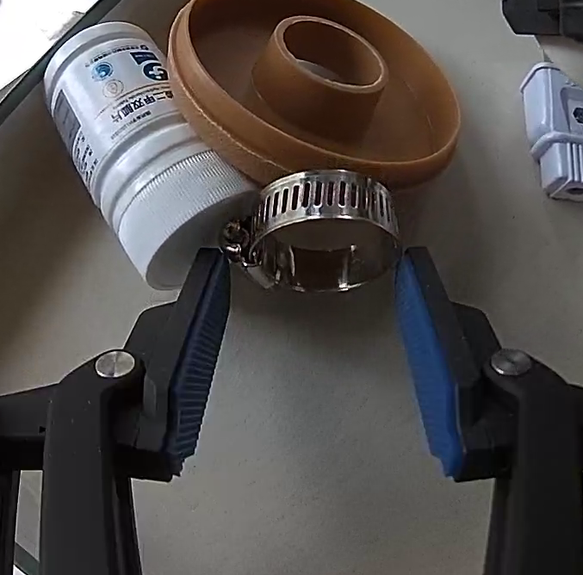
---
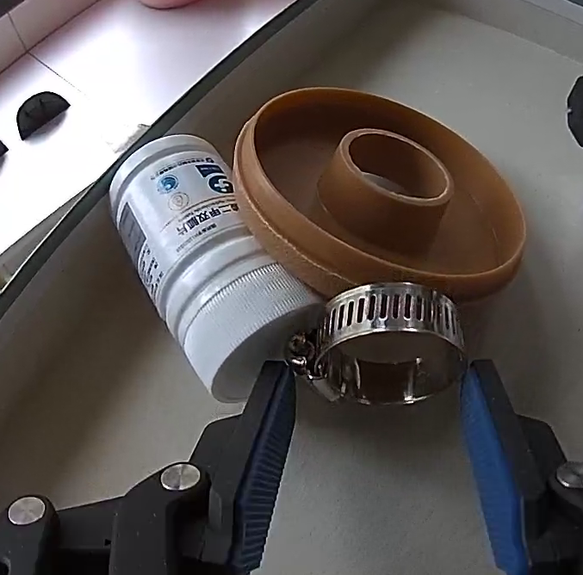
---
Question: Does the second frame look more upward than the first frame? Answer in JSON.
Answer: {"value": "yes"}

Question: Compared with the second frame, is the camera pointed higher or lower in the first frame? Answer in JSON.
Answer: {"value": "lower"}

